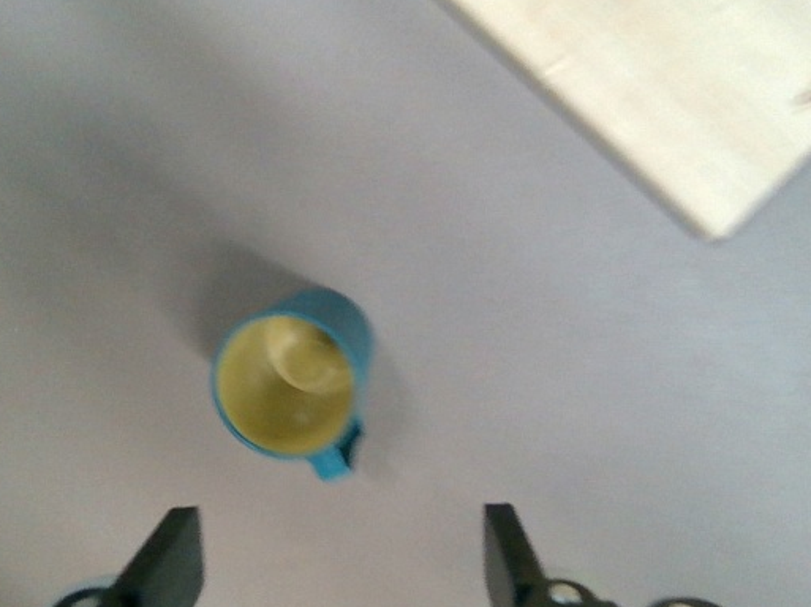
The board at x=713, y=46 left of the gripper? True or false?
False

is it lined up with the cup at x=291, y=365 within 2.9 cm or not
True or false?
False

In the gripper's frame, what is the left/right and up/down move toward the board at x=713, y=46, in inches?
Right by 7.9 in, up by 7.2 in

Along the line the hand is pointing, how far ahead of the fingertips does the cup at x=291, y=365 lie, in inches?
About 9.5 in

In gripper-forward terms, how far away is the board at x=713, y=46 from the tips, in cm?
About 20.4 cm

